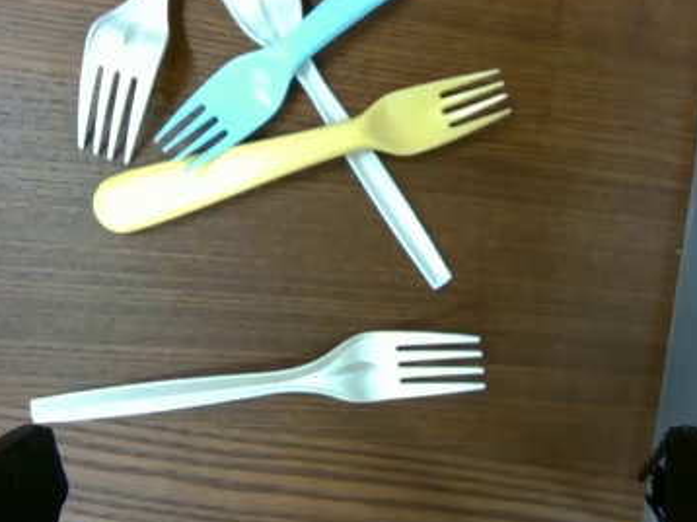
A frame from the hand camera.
Prompt: how far from the yellow fork at (409, 123) are the gripper tips right now
[A] 37 centimetres
[B] 17 centimetres
[C] 25 centimetres
Response: B

Prompt: Please report the distance between the fingertips and the white fork at (361, 374).
[A] 23 centimetres
[B] 15 centimetres
Response: B

Prompt: Please report the left/right offset of the pale blue utensil at (232, 106) from the gripper.
[A] 5 centimetres to the right
[B] 5 centimetres to the left
Response: B

Prompt: How far forward must the end effector still travel before its fingertips draw even with the pale blue utensil at (232, 106)?
[A] 16 centimetres
[B] 7 centimetres
[C] 3 centimetres
Response: A

